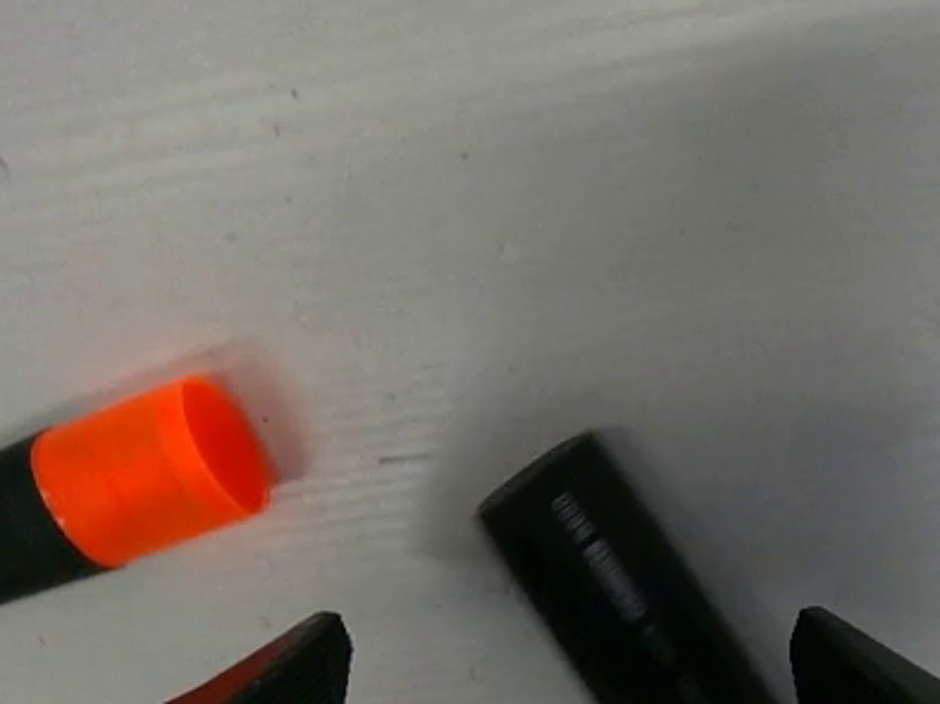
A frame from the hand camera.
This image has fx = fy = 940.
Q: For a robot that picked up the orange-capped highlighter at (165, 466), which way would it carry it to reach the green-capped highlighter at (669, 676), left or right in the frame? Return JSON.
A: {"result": "right"}
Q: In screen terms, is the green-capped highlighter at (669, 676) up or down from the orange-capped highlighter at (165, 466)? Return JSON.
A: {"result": "down"}
